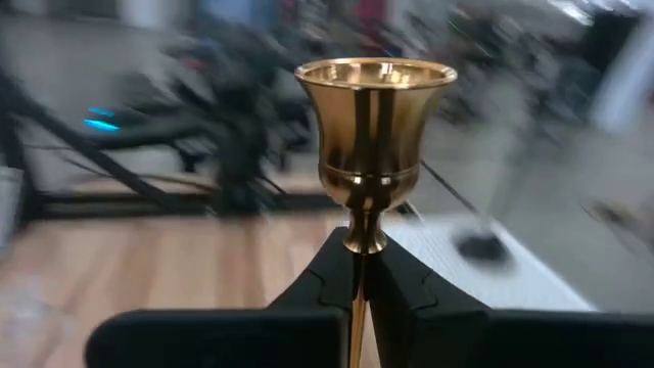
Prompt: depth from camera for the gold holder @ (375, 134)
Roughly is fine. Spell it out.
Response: Three inches.

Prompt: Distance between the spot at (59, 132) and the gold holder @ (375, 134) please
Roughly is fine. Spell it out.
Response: Twenty-six inches.

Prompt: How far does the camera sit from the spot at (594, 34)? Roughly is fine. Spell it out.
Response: One hundred thirty-nine inches.

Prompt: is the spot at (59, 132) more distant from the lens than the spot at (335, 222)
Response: Nope.

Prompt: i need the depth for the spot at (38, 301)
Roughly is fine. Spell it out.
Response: Eighteen inches.

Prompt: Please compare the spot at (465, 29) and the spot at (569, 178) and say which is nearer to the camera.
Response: The spot at (569, 178).

